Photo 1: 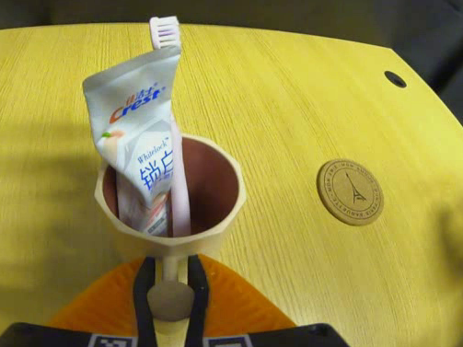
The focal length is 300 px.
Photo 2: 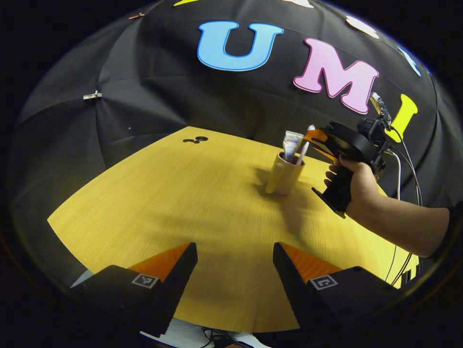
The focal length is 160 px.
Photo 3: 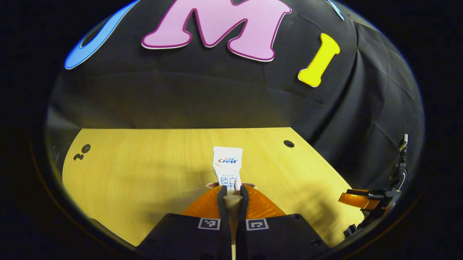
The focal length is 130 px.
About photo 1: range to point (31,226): 20.4 cm
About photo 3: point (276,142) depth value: 52.3 cm
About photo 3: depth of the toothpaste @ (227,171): 15.3 cm
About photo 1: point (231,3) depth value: 38.7 cm
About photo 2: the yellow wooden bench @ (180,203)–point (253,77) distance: 56.0 cm
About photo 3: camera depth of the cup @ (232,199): 10.3 cm
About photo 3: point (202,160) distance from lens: 36.7 cm
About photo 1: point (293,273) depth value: 25.6 cm
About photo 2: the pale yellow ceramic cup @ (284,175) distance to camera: 35.4 cm
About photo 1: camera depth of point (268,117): 36.5 cm
